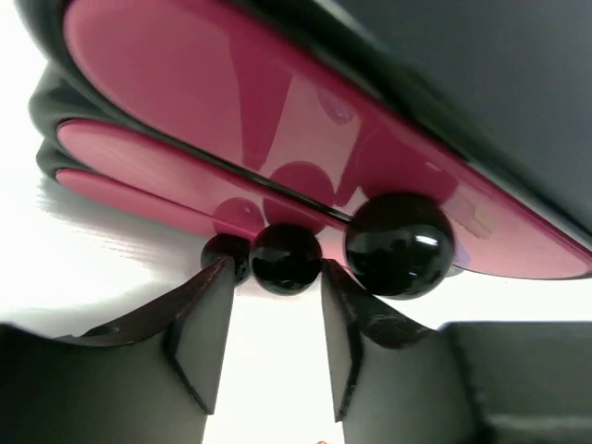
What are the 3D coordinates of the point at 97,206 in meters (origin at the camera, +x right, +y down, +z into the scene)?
(-0.105, -0.010, 0.198)

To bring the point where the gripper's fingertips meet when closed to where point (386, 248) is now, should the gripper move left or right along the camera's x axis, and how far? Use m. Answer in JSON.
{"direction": "right", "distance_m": 0.031}

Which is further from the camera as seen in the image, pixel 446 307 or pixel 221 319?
pixel 446 307

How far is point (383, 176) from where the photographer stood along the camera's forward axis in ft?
0.301

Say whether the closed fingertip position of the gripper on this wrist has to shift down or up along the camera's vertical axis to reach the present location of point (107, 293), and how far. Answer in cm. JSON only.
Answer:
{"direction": "down", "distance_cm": 2.1}

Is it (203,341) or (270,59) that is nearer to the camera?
(270,59)

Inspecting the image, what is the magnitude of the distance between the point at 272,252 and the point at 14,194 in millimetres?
137

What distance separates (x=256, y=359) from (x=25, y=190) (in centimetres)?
16.6

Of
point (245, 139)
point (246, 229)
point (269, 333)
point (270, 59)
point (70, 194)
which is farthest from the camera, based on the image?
point (269, 333)

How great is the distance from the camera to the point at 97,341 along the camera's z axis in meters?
0.062

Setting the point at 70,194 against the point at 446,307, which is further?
the point at 446,307

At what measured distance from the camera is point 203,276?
0.119m

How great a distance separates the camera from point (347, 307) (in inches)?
3.62

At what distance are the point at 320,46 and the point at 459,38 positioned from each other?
1.12 inches

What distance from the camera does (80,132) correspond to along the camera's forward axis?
0.353 feet

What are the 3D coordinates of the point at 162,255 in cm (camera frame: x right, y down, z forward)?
(-7.5, 1.8, 21.5)

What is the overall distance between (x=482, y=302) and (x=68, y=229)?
1.298 feet

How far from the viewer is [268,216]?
5.67 inches

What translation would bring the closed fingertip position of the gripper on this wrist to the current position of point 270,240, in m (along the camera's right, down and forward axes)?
(-0.002, -0.011, -0.004)

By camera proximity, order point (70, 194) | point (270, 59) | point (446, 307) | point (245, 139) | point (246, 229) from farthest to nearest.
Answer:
point (446, 307) > point (70, 194) > point (246, 229) > point (245, 139) > point (270, 59)

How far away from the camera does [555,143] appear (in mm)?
87

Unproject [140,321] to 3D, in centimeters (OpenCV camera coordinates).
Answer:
(-3.4, 2.2, 8.1)

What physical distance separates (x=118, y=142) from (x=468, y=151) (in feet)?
0.308

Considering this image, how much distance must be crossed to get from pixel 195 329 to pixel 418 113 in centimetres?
7.3

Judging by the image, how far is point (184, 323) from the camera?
0.085m

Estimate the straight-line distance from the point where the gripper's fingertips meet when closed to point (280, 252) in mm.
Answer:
10

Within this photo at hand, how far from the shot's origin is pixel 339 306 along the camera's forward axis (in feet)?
0.320
